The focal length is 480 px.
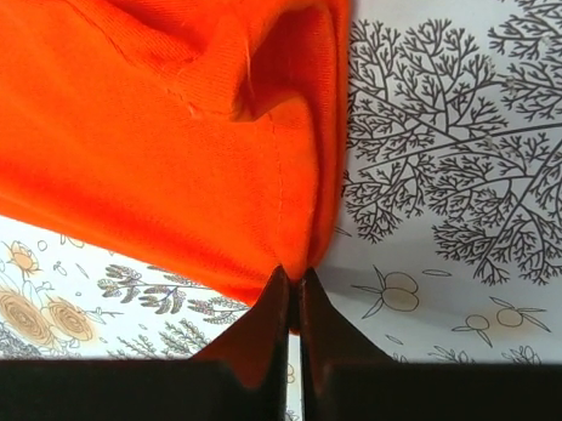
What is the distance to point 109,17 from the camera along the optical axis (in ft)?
0.407

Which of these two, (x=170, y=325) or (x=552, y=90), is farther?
(x=170, y=325)

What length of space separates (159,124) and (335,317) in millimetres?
78

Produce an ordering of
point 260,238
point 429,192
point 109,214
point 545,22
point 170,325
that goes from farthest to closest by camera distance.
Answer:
point 170,325 → point 109,214 → point 260,238 → point 429,192 → point 545,22

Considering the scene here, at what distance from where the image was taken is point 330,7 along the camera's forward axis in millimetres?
102

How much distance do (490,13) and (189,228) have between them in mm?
108

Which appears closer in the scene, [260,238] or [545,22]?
[545,22]

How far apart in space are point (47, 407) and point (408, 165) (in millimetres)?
99

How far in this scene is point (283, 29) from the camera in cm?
10.8

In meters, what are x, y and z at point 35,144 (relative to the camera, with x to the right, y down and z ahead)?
(-0.086, -0.023, 0.171)

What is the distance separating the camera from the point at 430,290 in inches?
5.25

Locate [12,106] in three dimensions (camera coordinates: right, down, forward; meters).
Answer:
(-0.090, -0.035, 0.164)

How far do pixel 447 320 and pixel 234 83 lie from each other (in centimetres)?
8.9

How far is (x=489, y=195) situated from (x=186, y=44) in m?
0.083

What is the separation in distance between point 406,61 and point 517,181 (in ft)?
0.122

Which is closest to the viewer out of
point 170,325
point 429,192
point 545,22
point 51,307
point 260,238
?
point 545,22

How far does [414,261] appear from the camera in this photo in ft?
0.427

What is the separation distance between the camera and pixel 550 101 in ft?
0.310

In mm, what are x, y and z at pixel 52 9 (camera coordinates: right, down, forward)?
(-62, -55, 133)

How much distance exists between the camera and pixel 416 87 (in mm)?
105

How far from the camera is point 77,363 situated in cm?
3.4

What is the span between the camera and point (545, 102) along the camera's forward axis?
95mm

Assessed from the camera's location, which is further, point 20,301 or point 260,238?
point 20,301
